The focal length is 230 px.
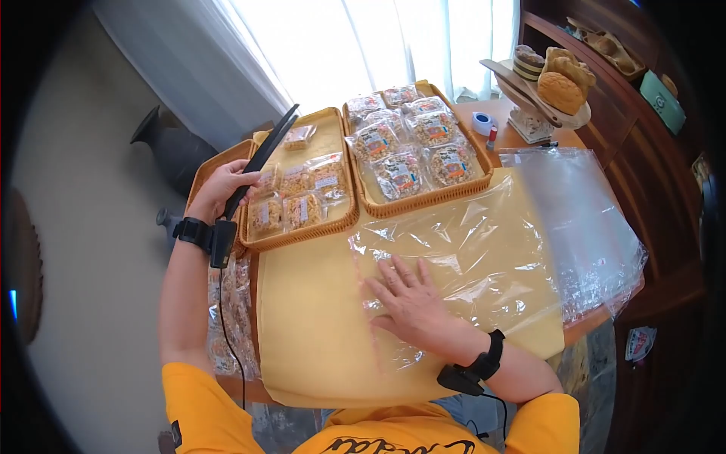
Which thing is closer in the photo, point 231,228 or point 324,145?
point 231,228

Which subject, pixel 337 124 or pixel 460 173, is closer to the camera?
pixel 460 173

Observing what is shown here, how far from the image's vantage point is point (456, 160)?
0.375 metres

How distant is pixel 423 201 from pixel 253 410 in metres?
1.340

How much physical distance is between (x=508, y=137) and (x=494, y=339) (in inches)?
17.03

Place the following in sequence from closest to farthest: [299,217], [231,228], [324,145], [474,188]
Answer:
[231,228], [474,188], [299,217], [324,145]

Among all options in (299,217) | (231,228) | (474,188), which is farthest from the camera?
(299,217)

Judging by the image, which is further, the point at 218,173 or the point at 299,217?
the point at 299,217

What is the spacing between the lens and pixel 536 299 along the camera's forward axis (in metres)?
0.279

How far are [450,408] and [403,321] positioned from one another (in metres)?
0.287

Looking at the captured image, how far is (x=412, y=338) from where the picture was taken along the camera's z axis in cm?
27.6

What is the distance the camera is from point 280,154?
53.4 cm

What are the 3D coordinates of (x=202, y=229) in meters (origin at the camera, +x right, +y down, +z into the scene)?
(-0.223, -0.004, 0.267)

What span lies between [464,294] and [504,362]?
0.404ft

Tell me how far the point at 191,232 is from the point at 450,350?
1.217 ft

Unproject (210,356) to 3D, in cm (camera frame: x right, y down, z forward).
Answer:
(-28.5, 23.3, 31.8)

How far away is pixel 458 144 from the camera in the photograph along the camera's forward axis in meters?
0.379

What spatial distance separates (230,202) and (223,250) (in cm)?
9.9

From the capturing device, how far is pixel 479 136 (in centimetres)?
44.0

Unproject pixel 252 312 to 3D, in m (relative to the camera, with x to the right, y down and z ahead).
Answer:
(-0.208, 0.150, 0.382)

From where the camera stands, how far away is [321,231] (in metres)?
0.399

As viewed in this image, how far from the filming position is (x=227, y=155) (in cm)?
57.8

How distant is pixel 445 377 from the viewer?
0.256 meters
